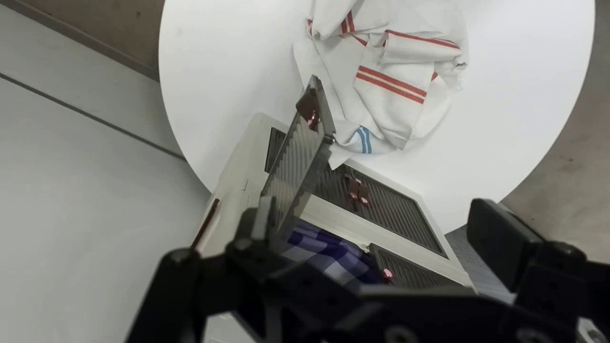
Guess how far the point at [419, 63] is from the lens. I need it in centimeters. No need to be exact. approximately 66 centimeters
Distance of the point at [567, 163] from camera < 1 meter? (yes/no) no
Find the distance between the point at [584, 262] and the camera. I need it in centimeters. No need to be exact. approximately 11 centimeters
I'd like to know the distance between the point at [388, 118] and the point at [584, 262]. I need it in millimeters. approximately 620 millimeters
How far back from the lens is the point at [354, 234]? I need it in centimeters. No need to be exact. approximately 58 centimeters
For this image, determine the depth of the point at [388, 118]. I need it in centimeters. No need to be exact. approximately 71 centimeters
